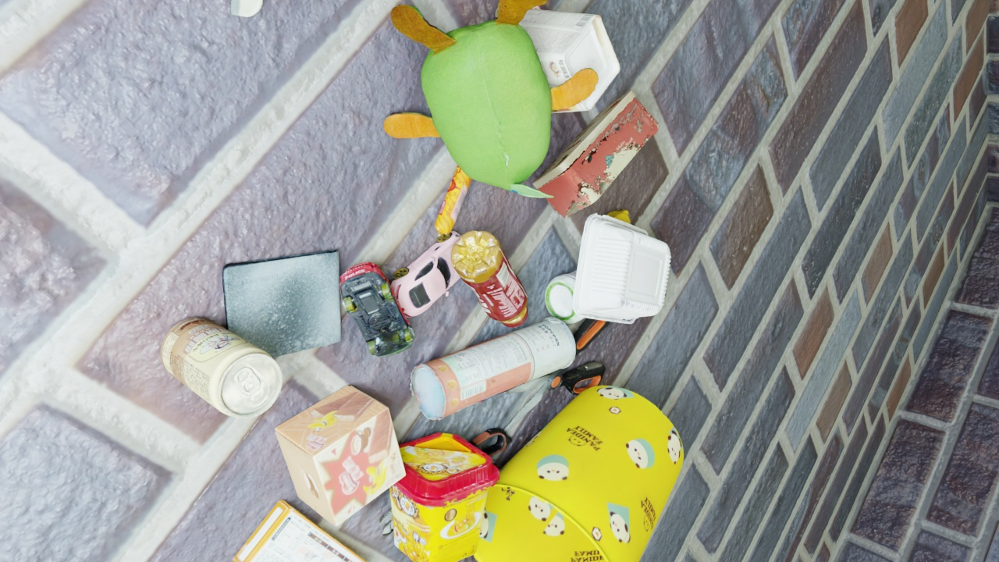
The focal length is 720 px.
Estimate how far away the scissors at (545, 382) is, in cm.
103.4
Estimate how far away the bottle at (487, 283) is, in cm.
85.2
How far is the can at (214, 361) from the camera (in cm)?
60.8
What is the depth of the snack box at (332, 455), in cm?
74.9
